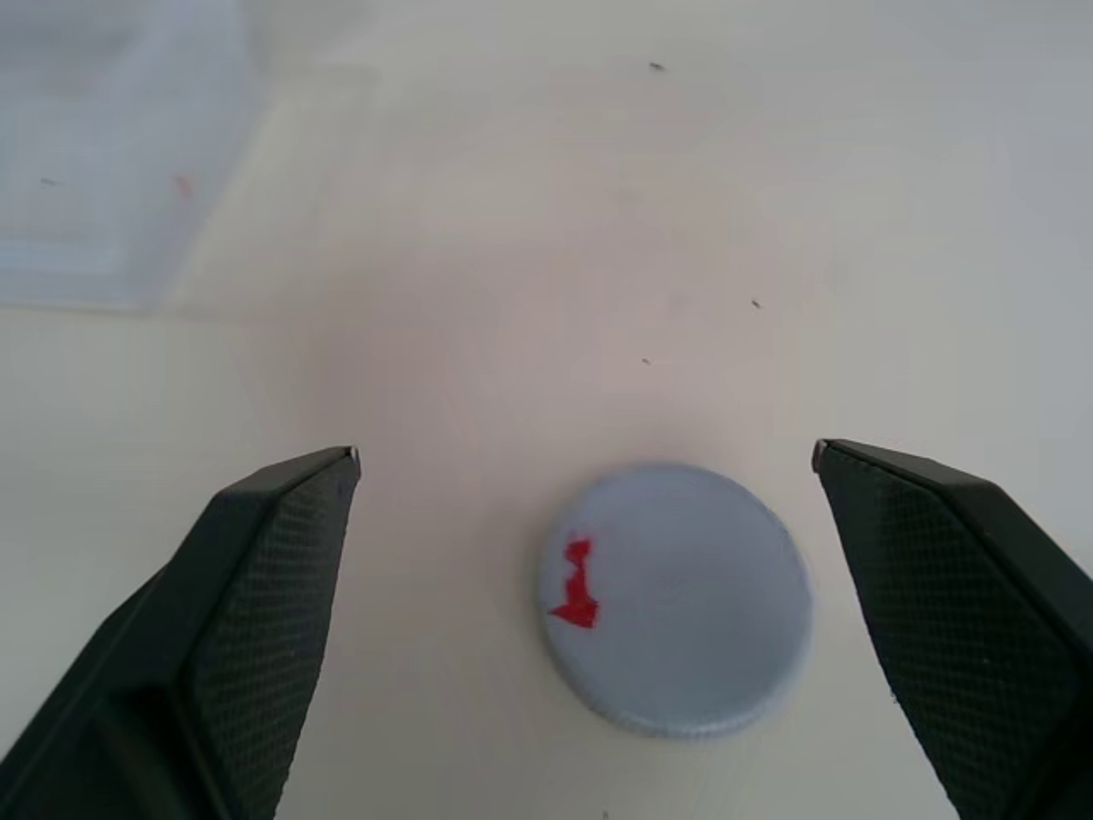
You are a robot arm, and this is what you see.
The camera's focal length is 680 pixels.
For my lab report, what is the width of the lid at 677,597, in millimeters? 50 millimeters
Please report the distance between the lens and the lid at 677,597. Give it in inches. 4.8 inches
